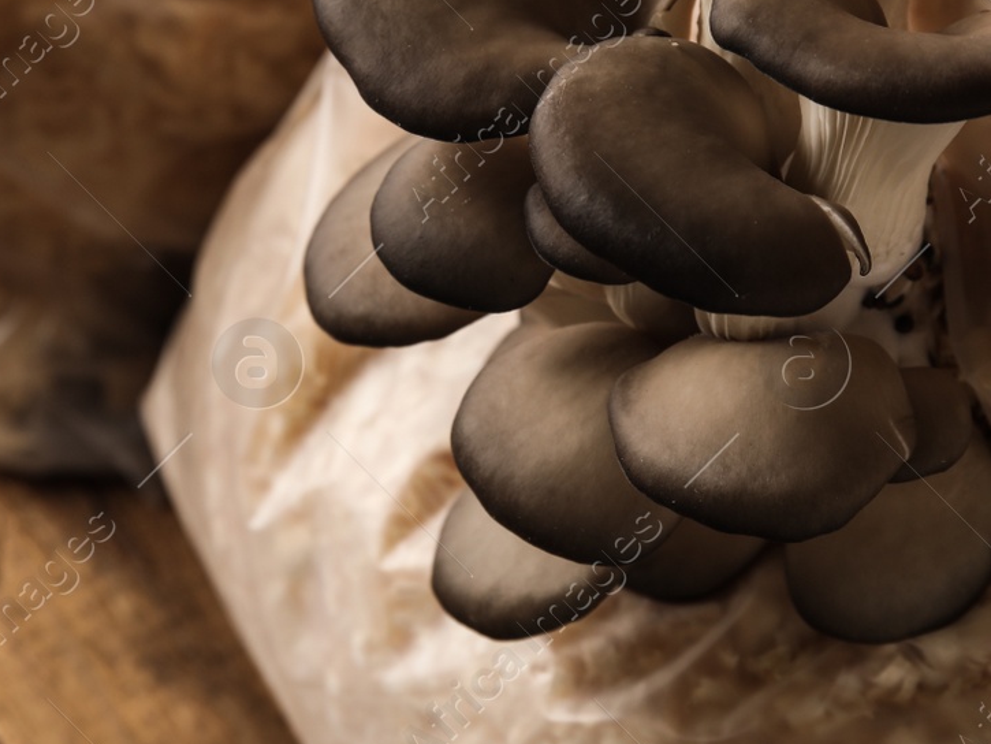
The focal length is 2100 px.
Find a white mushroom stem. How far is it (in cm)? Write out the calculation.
Pixel: (871, 178)
Opposite edges: (812, 101), (915, 252)
Span in pixels = sqrt((915 - 812)^2 + (252 - 101)^2) = 183 px
Real span: about 3.3 cm
Distance = focal length * real span / span in pixels = 2100 * 3.3 / 183 = 37.9 cm
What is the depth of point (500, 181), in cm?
39.5
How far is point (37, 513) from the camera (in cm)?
64.1
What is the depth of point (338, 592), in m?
0.498
